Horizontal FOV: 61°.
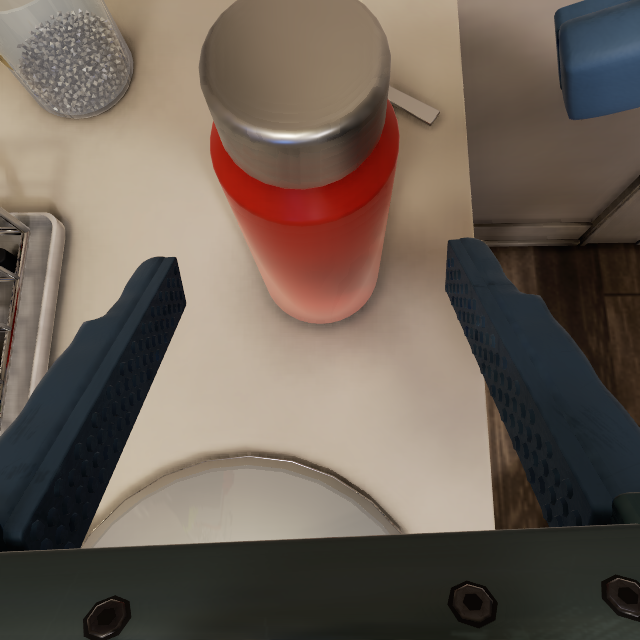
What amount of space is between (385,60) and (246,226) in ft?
0.266

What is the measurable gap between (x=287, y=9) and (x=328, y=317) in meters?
0.170

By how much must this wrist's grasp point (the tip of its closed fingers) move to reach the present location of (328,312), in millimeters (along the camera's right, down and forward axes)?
(7, 11, 125)

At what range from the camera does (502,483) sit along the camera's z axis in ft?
3.798

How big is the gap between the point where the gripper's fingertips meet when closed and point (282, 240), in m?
0.038

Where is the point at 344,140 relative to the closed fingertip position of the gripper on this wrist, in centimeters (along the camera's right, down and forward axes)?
(0.9, -3.6, -1.4)

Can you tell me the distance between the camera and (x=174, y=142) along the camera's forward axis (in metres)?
0.356

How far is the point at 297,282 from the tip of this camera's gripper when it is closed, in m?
0.079

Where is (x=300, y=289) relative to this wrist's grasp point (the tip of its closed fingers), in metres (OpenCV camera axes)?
(-0.007, 0.000, 0.088)

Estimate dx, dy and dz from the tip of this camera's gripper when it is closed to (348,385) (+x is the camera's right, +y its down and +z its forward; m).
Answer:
(0.018, 0.052, 0.142)

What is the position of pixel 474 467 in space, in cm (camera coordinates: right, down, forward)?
(8.4, 8.0, 29.5)

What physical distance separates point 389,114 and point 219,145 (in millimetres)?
60

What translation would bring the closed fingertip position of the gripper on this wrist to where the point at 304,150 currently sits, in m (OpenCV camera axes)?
(-0.002, -0.033, -0.015)

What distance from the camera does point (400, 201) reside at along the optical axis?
33.8cm

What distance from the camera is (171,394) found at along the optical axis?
0.313 meters

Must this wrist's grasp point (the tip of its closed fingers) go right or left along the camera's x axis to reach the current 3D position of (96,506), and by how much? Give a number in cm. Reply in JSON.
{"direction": "left", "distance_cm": 4.0}

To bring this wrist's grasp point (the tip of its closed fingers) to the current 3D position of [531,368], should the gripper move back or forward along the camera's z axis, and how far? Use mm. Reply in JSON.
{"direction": "back", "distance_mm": 63}

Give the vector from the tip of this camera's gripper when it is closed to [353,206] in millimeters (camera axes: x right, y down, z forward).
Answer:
(13, -24, 17)

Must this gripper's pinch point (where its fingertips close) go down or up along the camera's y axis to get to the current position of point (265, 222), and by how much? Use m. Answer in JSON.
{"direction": "up", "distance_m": 0.019}

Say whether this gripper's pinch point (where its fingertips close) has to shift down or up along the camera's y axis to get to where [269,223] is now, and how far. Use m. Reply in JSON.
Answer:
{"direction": "up", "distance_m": 0.019}
